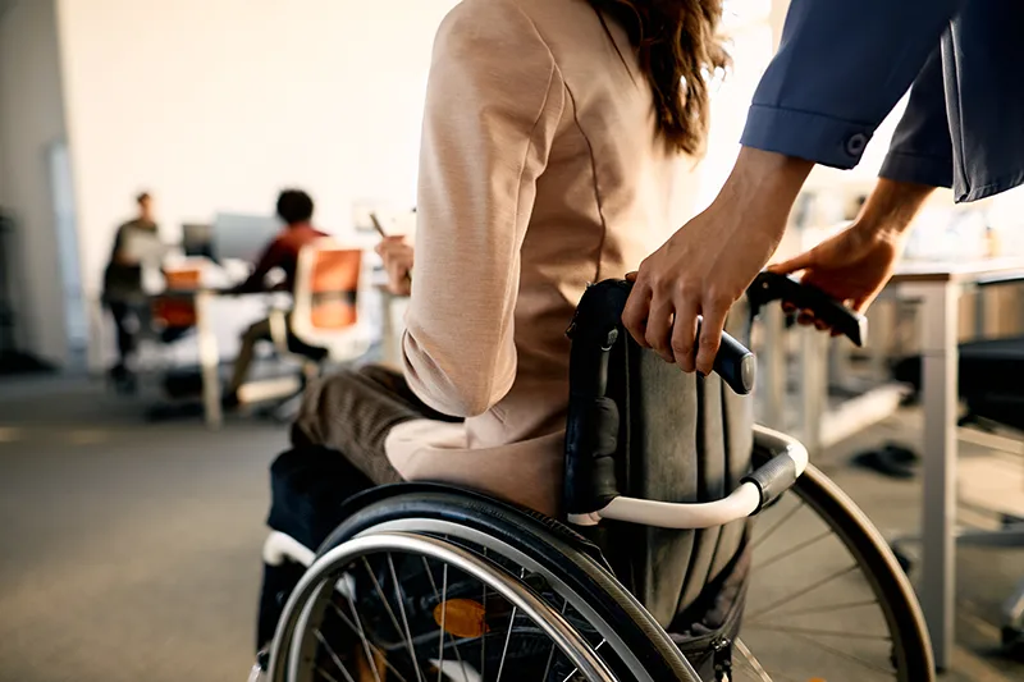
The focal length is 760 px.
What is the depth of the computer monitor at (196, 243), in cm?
512.9
